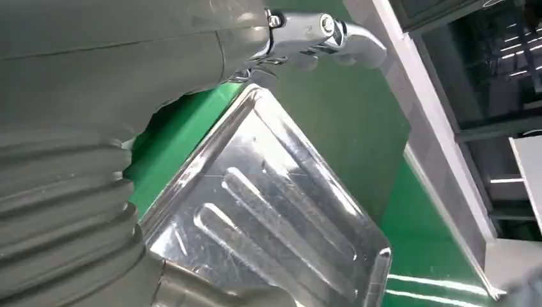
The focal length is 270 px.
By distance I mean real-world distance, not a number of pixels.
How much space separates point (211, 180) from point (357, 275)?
23.3 cm

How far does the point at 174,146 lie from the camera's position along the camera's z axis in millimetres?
198

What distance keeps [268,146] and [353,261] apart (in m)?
0.188

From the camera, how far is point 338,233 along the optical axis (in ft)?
1.120

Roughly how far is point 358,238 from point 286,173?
0.460ft

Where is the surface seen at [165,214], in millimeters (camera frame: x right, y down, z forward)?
(-86, 46, 212)

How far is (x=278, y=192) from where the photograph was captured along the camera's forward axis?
11.75 inches

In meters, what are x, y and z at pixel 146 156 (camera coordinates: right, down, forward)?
(-0.093, 0.001, 0.195)

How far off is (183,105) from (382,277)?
32.7 cm

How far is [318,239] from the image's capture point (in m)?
0.323

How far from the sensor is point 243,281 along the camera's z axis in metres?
0.249

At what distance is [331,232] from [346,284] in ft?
0.221

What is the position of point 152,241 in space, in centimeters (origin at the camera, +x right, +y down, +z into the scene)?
(-9.2, 6.4, 20.2)

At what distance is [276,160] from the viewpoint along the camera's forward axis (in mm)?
302

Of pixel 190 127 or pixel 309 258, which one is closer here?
pixel 190 127

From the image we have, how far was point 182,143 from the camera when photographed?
20.2 cm

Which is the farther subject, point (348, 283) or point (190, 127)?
point (348, 283)

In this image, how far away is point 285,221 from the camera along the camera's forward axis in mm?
297

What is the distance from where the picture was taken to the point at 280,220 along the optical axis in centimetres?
29.3

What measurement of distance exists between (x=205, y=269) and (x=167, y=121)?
125 mm
